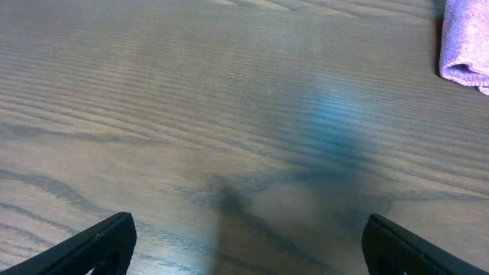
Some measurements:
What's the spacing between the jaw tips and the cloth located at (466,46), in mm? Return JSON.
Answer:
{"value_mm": 255}
